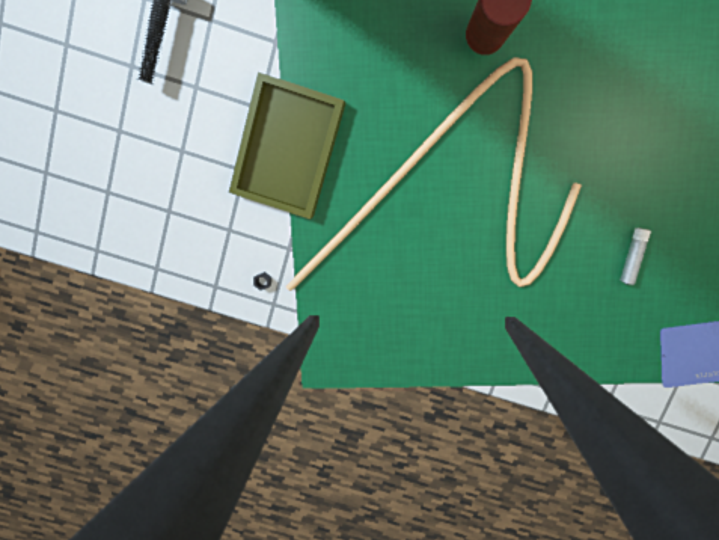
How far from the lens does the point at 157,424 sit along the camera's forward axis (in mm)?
1267

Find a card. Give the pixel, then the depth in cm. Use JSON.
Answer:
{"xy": [713, 352], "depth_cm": 30.4}

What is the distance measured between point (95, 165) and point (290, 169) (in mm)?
154

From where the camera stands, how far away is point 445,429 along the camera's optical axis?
1.160m

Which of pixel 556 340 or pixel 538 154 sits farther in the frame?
pixel 556 340

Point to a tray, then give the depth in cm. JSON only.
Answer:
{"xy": [285, 145], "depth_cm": 30.4}

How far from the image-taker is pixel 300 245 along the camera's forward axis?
326mm

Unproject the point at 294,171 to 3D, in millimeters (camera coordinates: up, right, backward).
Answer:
(78, -49, -308)

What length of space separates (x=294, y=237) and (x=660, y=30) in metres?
0.316

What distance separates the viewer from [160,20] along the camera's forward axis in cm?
27.8

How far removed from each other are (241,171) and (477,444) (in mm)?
1115

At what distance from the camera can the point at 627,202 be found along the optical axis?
0.283 m

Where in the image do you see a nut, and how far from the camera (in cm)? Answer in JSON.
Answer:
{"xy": [258, 284], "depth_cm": 33.6}

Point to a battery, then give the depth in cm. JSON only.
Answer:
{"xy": [635, 255], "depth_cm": 28.4}

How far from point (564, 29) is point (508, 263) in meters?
0.178

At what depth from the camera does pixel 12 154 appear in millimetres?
337

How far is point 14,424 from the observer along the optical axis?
1323 millimetres

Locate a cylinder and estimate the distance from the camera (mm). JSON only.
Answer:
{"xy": [498, 11], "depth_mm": 206}

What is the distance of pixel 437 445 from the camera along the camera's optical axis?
46.34 inches

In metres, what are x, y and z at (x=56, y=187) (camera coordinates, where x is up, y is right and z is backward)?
(0.068, -0.237, -0.340)
